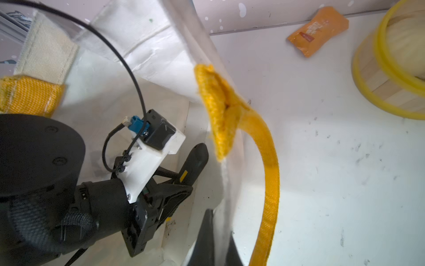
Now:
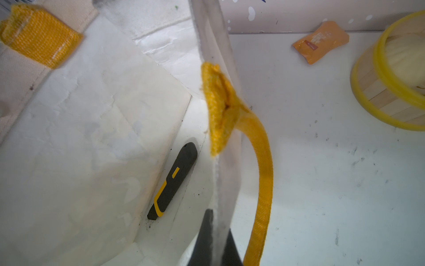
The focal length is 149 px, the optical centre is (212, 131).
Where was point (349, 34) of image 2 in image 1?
[349, 19]
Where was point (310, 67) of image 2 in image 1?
[307, 60]
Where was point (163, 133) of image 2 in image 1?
hidden
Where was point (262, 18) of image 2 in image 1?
[254, 13]
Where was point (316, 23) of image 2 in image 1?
[312, 11]
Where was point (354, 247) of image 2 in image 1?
[360, 248]
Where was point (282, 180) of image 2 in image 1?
[282, 182]
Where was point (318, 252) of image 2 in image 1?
[323, 254]
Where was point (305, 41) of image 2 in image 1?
[301, 33]
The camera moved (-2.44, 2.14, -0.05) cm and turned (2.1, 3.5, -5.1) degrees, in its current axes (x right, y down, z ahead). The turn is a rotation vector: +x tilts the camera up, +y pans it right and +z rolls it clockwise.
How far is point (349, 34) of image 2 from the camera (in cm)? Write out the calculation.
Match in image 1: (349, 19)
Lens distortion: small, but non-square pixels can throw off triangulation
Depth ≈ 31.2 cm
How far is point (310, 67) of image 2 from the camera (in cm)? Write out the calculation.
Match in image 1: (307, 60)
Lens distortion: small, but non-square pixels can throw off triangulation
Depth ≈ 31.1 cm
